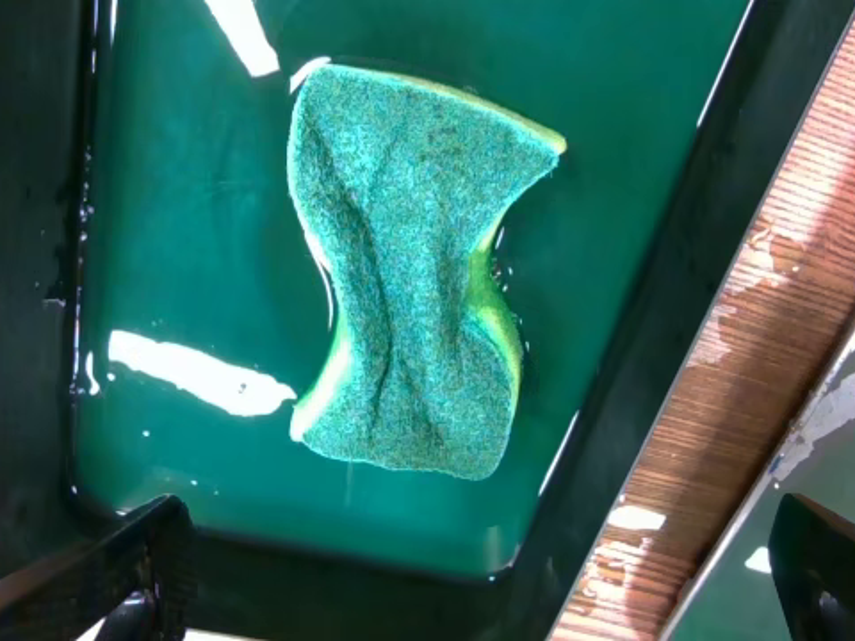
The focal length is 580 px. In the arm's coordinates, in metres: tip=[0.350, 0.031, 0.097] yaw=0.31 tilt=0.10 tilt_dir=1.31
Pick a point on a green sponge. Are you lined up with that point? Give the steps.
Green sponge: at (417, 159)
Spot straight below the gripper: (466, 341)
Offset right in the picture ≈ -0.012 m
Offset up in the picture ≈ 0.051 m
Picture right, in the arm's axes = (cos(yaw), sin(yaw)) = (cos(0.31), sin(0.31)) = (0.952, 0.305)
Picture up, in the arm's axes = (-sin(yaw), cos(yaw)) = (-0.305, 0.952)
Move = offset right × picture right + offset up × picture up = -0.012 × (0.952, 0.305) + 0.051 × (-0.305, 0.952) = (-0.027, 0.045) m
New position = tip + move = (0.350, 0.031) + (-0.027, 0.045) = (0.323, 0.076) m
Distance to move = √((-0.027)² + 0.045²) = 0.052 m
Lined up (within 0.02 m)? 0.052 ≥ 0.02, so no
